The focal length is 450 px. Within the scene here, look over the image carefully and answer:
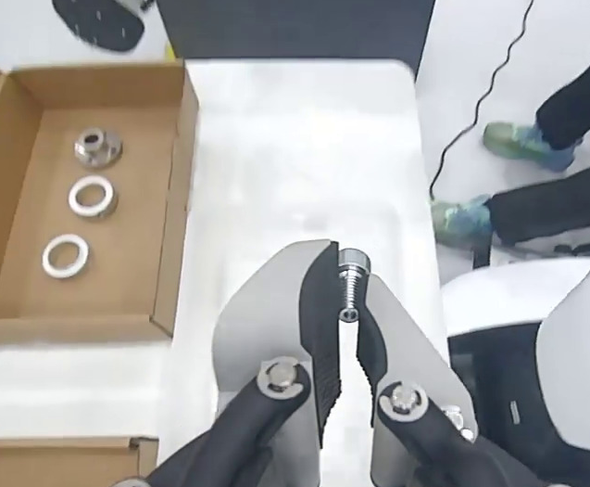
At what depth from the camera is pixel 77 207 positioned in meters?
0.534

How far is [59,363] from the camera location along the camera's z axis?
473 millimetres

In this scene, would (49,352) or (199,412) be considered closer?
(199,412)

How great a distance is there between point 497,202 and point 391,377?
1157 mm

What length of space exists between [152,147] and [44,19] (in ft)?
5.341

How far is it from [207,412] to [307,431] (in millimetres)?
386

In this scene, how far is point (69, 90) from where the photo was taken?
588mm

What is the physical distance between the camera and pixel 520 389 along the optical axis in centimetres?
74.2

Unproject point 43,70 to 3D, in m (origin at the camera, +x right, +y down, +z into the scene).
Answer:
(-0.298, -0.204, 0.564)

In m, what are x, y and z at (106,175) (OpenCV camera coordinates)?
(-0.229, -0.081, 0.570)

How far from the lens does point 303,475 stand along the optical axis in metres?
0.092

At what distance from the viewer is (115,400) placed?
17.77 inches

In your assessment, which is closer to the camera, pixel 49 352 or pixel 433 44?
pixel 49 352

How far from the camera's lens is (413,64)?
4.567 feet

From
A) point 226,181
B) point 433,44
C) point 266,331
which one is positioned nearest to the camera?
point 266,331

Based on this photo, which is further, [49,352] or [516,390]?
[516,390]

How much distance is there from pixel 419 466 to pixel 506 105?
165.1 cm

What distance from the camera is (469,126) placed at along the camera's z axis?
1444 millimetres

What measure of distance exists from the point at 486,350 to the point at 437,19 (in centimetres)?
138.0

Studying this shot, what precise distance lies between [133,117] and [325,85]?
0.833 ft

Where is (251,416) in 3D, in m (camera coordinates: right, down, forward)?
(-0.008, 0.032, 0.080)

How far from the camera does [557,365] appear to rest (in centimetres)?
41.7

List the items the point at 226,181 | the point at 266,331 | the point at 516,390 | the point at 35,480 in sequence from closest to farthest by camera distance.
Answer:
the point at 266,331 → the point at 35,480 → the point at 226,181 → the point at 516,390
